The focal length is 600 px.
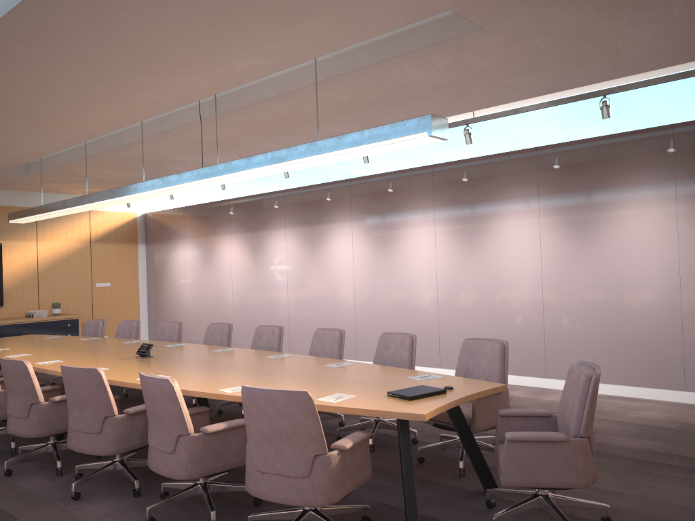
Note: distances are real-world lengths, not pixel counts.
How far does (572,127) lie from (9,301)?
34.1 ft

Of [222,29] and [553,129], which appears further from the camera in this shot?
[553,129]

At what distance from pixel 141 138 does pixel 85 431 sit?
3.48m

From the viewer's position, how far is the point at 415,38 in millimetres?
4227

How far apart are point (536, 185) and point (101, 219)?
9.36 m

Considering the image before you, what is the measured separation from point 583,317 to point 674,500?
11.6ft

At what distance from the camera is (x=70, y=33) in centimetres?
372

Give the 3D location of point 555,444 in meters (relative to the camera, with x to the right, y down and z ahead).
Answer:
(1.15, 1.02, 3.33)

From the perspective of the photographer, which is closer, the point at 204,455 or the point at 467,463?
the point at 204,455

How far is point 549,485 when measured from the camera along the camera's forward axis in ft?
10.9

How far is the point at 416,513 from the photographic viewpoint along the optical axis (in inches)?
137

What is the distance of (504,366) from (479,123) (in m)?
4.64

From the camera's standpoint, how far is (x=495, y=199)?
7.98 m

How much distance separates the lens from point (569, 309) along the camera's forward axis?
289 inches

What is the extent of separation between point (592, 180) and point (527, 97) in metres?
2.13

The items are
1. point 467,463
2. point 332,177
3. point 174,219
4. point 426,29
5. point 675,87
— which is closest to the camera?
point 426,29

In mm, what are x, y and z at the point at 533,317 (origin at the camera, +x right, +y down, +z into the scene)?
(2360, 720, 7651)

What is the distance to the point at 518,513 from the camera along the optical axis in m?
3.52

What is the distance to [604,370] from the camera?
7.08m

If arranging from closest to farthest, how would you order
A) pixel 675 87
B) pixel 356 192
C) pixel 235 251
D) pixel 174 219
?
pixel 675 87
pixel 356 192
pixel 235 251
pixel 174 219

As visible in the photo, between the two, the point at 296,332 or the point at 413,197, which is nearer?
the point at 413,197

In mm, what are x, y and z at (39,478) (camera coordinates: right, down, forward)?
(-2460, 1740, 4800)

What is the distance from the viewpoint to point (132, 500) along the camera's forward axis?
13.9 feet
